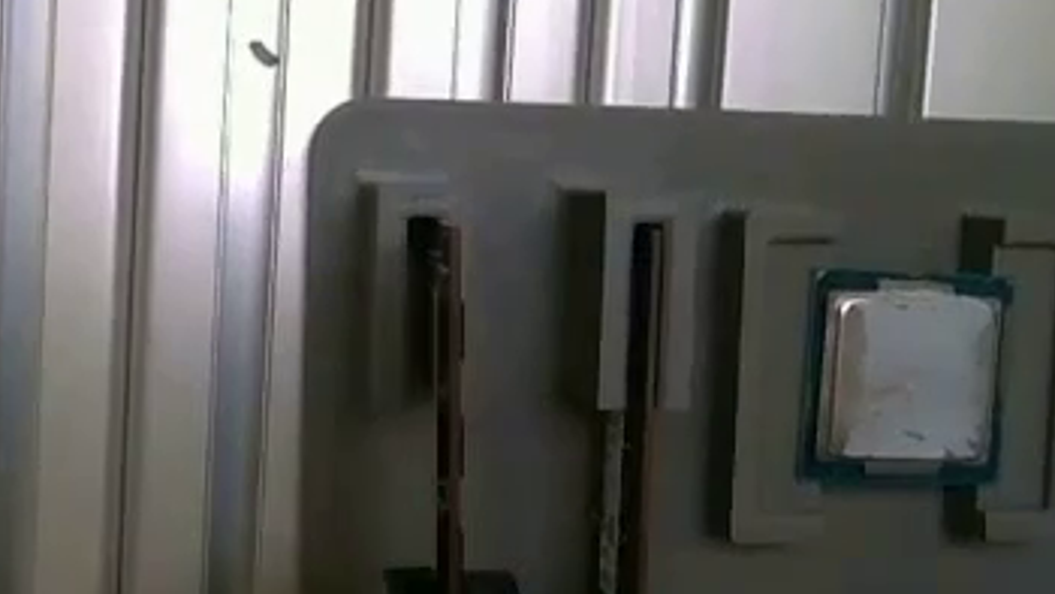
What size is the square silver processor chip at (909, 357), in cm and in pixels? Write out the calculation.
Actual span ≈ 3.4 cm
Edge pixels: (901, 472), (916, 280)
Apparent span = sqrt((916 - 901)^2 + (472 - 280)^2) = 193 px
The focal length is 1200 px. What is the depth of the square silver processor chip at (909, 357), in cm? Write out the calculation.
Distance = focal length * actual span / apparent span = 1200 * 3.4 / 193 = 21.1 cm
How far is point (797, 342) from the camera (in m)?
0.20
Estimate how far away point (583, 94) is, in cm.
21.4
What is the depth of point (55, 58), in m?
0.20
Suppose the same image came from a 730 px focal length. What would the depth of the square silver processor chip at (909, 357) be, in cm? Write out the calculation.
Distance = focal length * actual span / apparent span = 730 * 3.4 / 193 = 12.9 cm
